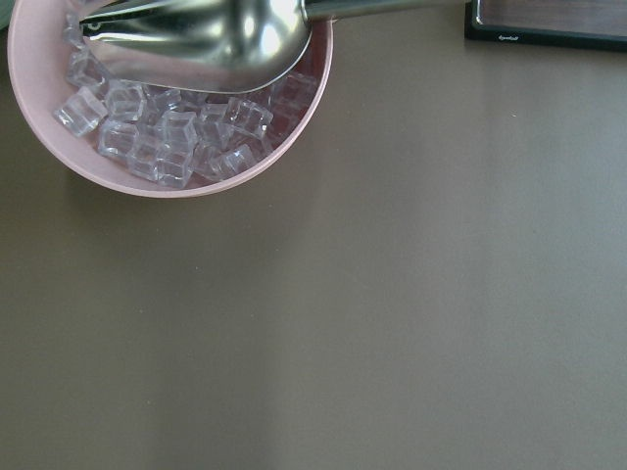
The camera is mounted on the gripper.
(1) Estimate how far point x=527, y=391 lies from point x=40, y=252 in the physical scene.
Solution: 40 centimetres
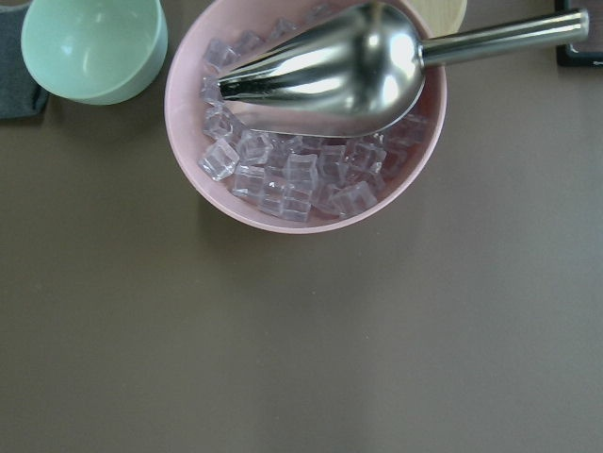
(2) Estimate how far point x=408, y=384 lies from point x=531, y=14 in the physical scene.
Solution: 35 centimetres
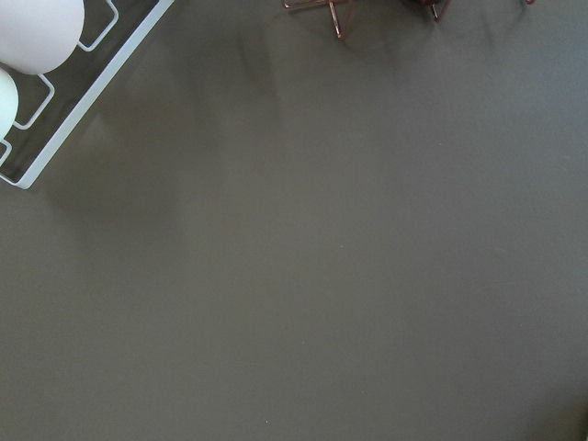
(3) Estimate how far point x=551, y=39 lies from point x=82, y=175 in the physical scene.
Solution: 43 centimetres
